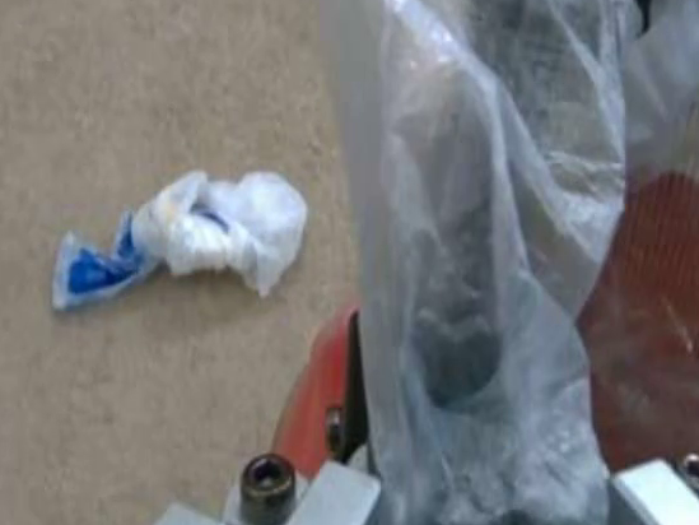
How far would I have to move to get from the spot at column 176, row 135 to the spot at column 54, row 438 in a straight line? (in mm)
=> 223
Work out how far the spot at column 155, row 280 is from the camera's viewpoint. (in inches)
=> 20.1
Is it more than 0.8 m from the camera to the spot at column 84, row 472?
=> No
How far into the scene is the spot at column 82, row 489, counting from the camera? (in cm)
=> 43.7
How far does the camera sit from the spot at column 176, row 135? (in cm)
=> 56.9
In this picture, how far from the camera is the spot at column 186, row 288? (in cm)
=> 51.6
